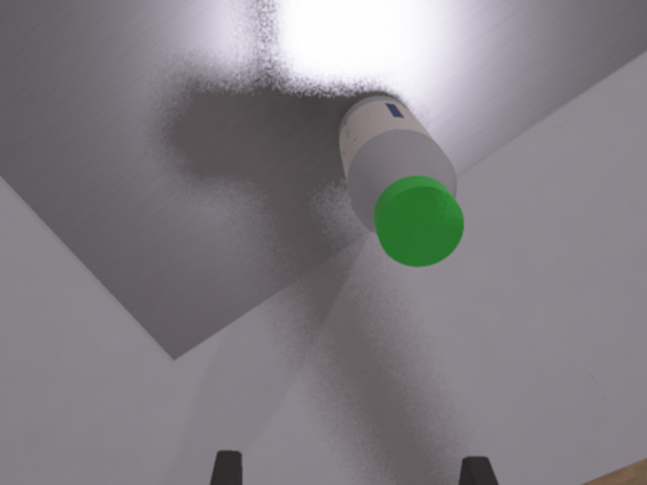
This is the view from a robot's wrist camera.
Of point (454, 352) and the bottle at (400, 182), the camera is closer to the bottle at (400, 182).
Looking through the camera, point (305, 385) is about 41.6 cm away.
Relative to point (97, 148), point (522, 406) is further back by 7.6 cm.
From the viewpoint of this photo, point (96, 210) is 36.4 cm away.
Point (541, 429) sits 43.3 cm from the camera.
